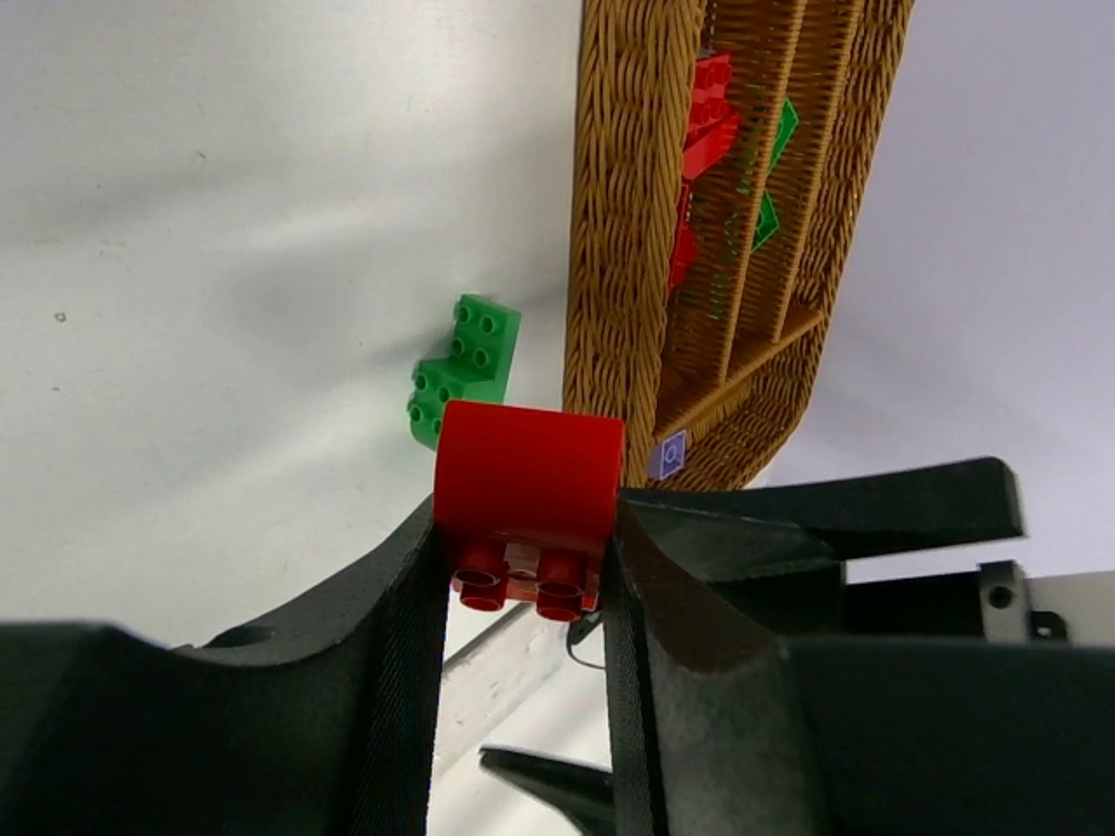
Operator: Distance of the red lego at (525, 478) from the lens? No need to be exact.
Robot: 12 cm
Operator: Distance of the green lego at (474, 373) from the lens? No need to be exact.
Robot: 32 cm
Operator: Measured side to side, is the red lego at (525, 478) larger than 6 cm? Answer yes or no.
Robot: No
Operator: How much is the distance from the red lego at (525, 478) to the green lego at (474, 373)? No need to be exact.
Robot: 20 cm
